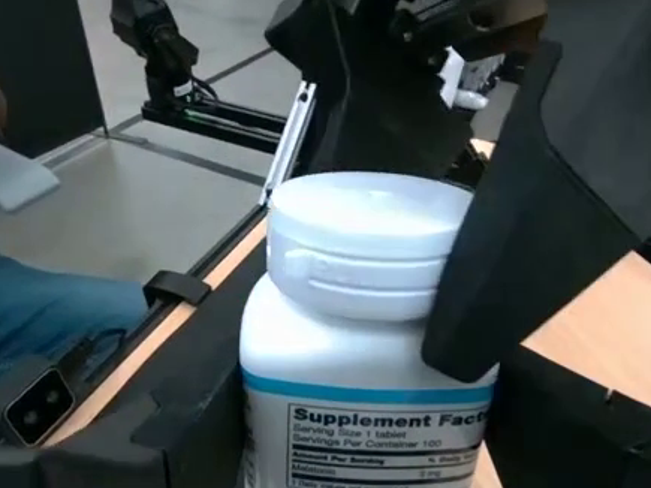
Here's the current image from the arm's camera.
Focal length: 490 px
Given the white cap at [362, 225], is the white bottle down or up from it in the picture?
Down
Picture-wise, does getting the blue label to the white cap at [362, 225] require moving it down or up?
Up
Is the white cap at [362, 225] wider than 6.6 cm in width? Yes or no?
No
